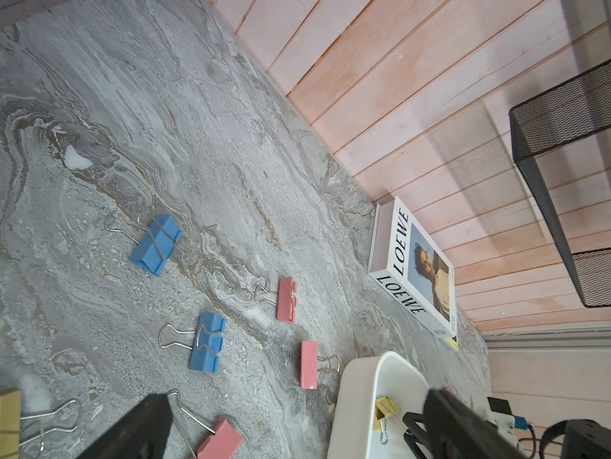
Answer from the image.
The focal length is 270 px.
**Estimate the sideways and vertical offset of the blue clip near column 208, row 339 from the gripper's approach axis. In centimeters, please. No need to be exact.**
Go 8 centimeters left and 10 centimeters down.

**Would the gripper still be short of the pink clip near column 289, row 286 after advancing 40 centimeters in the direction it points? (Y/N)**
N.

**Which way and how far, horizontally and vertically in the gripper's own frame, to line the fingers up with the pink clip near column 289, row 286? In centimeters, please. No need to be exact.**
The gripper should go 1 centimeter left and 10 centimeters down.

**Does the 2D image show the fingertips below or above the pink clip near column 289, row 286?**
The fingertips appear below the pink clip near column 289, row 286 in the 2D image.

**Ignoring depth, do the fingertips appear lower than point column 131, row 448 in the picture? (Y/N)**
N.

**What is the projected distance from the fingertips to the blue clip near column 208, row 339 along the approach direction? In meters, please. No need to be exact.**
About 0.13 meters along the axis.

